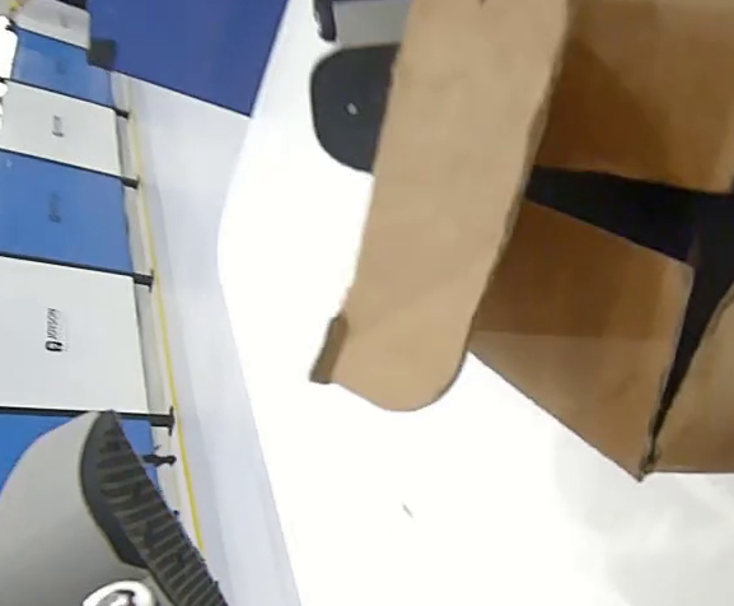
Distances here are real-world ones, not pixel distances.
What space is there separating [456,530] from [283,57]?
1.430ft

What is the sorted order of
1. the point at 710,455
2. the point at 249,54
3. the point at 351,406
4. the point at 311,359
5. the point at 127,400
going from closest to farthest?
the point at 710,455, the point at 351,406, the point at 311,359, the point at 249,54, the point at 127,400

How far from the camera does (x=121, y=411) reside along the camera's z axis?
12.424 ft

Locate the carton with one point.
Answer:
(716, 246)

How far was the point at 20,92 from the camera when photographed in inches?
231.03

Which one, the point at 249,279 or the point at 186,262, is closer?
the point at 249,279

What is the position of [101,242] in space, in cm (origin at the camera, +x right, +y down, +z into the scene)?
(-185.1, -39.9, 484.1)

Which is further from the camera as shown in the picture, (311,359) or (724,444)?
(311,359)

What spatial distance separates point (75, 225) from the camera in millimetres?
4858

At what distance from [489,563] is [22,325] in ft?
14.077

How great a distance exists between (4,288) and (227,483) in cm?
220.4

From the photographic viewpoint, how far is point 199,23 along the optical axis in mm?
632

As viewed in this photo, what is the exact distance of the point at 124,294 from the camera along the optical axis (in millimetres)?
4554

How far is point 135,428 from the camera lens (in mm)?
3703

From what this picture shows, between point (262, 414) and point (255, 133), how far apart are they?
0.845 feet

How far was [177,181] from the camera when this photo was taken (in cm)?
442.4

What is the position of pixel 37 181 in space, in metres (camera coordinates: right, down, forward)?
(-2.341, -0.842, 5.058)

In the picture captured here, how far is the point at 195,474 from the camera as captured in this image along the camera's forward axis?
3.341 metres
